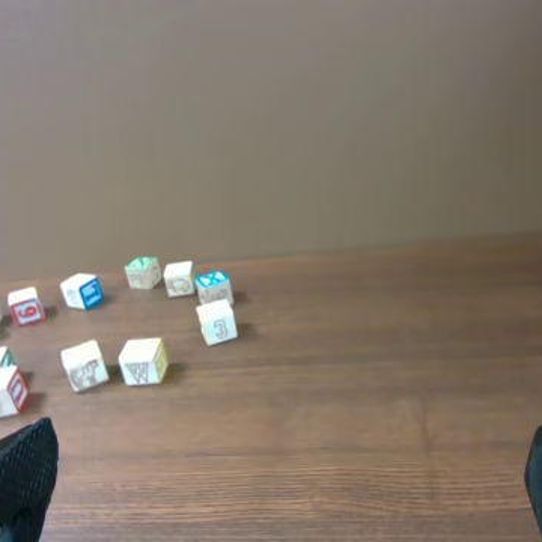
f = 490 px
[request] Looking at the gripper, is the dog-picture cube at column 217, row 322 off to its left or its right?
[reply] left
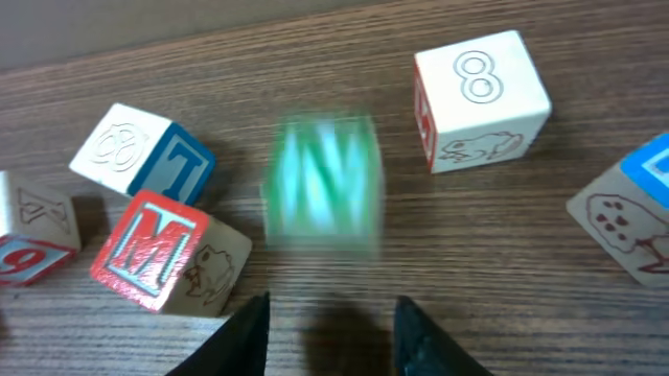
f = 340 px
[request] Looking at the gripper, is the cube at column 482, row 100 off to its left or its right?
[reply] right
